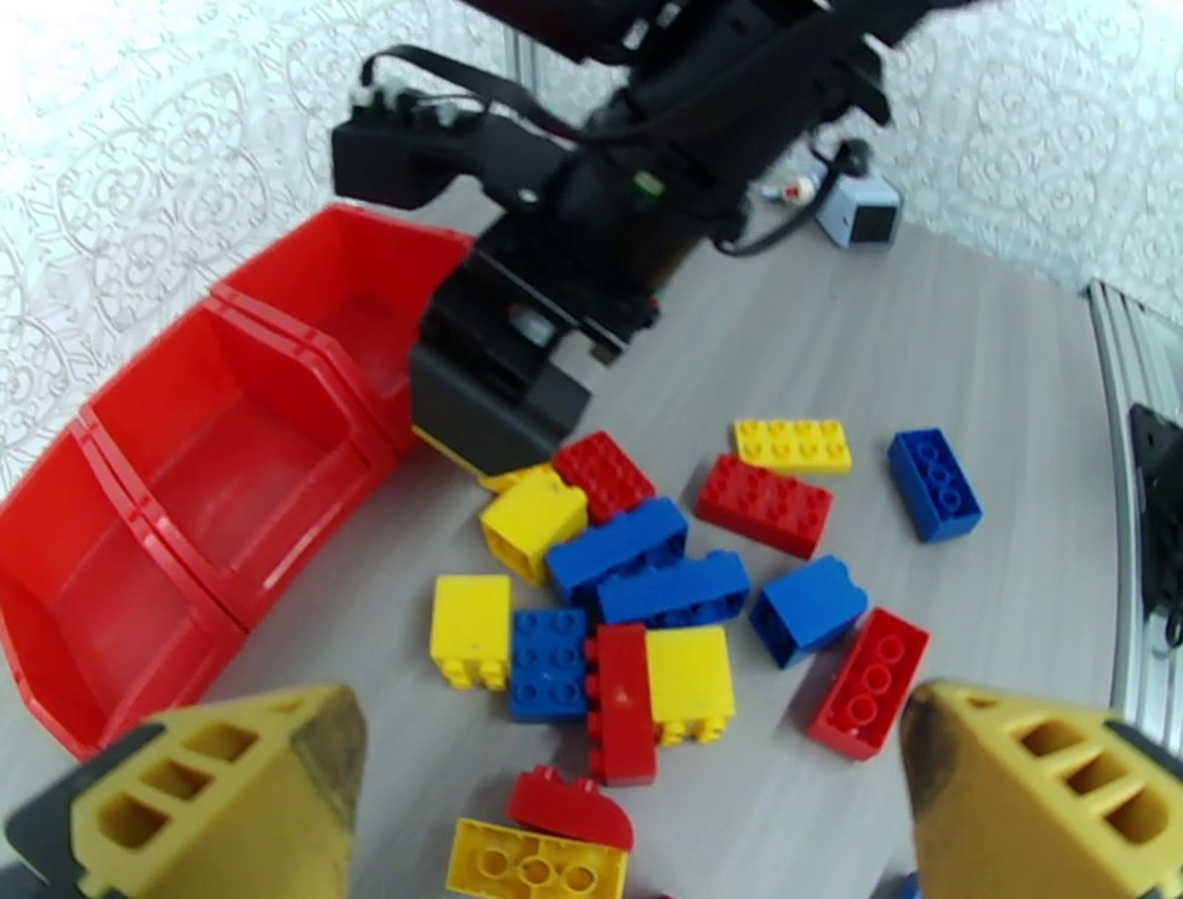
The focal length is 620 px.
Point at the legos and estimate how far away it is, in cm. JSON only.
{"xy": [636, 552], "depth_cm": 26.4}
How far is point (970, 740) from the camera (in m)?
0.069
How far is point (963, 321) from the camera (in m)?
0.431
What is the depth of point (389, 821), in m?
0.206
